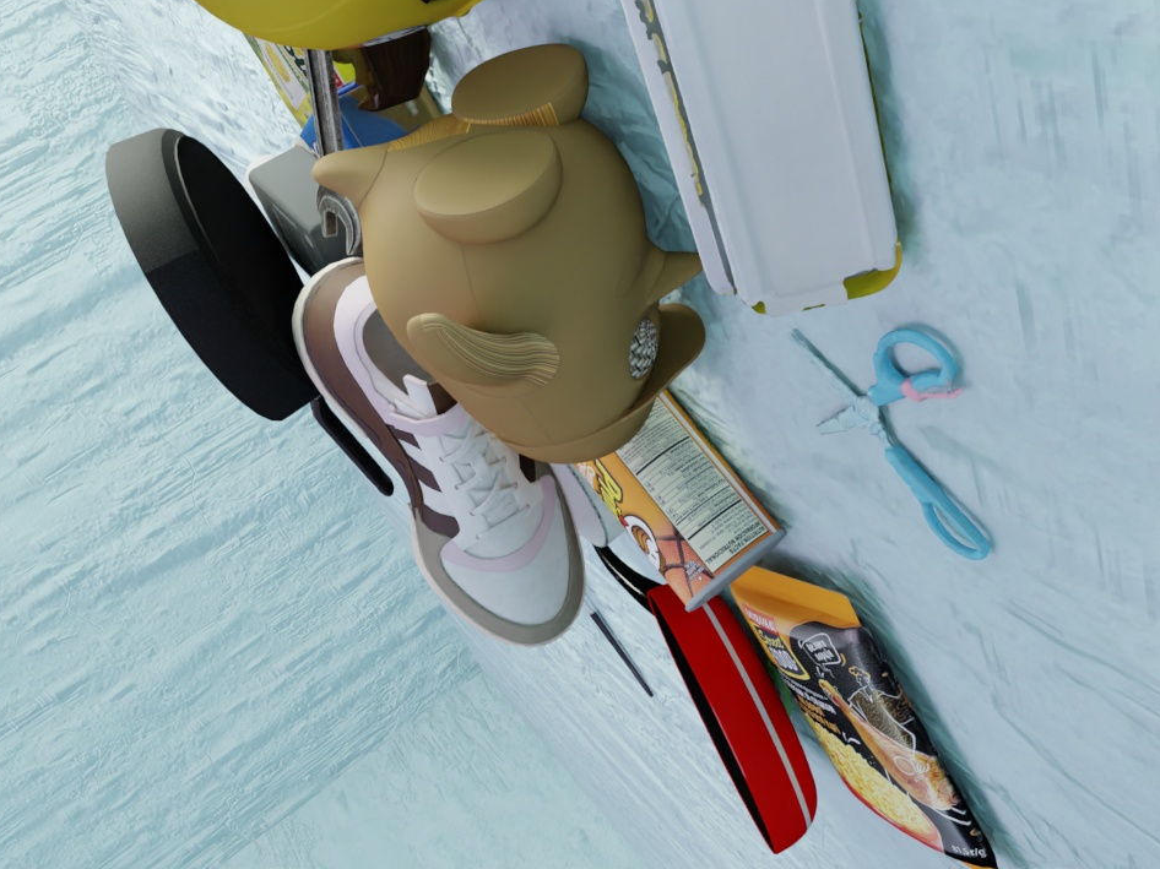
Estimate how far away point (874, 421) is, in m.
0.475
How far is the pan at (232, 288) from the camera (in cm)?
80.1
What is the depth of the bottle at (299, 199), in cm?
81.0
